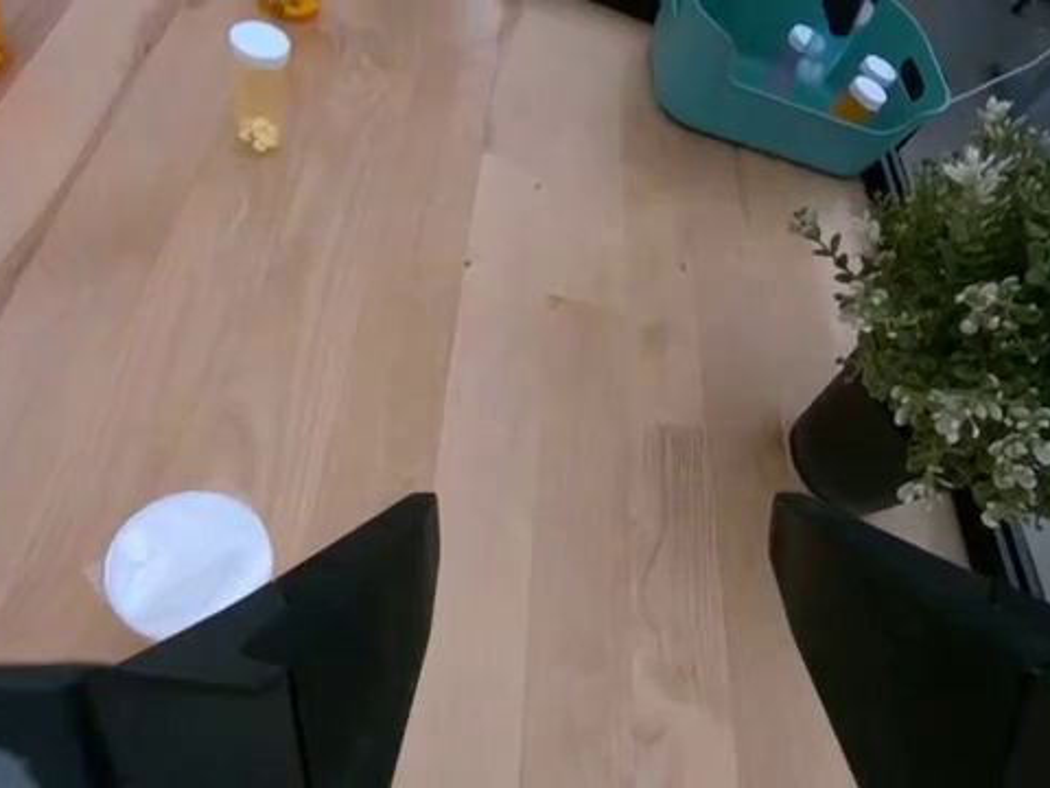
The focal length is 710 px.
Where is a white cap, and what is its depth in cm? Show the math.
Location: (261, 44)
Edge pixels: (230, 44), (289, 44)
Span in the image = 289 - 230 = 59 px
Real span ≈ 2.6 cm
Depth = focal length * real span / span in the image = 710 * 2.6 / 59 = 31.3 cm
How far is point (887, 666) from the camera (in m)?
0.077
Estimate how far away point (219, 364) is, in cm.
30.6
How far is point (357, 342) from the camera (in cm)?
33.4
